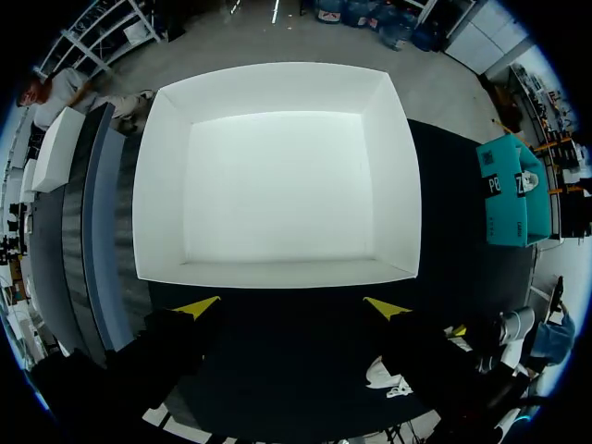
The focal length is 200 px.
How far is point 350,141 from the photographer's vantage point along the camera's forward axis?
346mm

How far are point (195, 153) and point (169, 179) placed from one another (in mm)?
87

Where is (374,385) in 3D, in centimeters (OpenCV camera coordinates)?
(17.3, 34.0, 28.9)

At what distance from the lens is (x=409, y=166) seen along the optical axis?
21.8 centimetres

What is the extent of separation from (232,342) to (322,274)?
25.9cm

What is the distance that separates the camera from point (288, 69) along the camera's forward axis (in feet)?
0.725

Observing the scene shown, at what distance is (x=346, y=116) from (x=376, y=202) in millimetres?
188

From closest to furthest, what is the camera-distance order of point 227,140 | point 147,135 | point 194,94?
point 147,135 → point 194,94 → point 227,140

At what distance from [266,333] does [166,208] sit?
301mm

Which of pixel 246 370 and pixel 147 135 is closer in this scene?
pixel 147 135

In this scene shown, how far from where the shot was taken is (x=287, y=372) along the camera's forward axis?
1.134ft

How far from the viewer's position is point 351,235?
347 millimetres

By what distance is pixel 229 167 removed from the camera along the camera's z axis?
0.344 meters

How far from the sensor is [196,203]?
1.127ft

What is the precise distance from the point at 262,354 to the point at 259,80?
0.513m

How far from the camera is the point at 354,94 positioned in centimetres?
28.0

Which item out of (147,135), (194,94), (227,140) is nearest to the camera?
(147,135)

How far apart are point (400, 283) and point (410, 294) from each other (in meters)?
0.043

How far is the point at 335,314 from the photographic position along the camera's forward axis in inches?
13.65

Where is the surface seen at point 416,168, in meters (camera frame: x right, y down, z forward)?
(0.156, -0.074, 0.205)

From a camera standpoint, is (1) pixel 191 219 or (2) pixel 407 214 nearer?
(2) pixel 407 214

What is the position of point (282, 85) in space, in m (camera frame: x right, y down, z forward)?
(-0.018, -0.234, 0.262)

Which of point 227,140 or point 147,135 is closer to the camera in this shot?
point 147,135
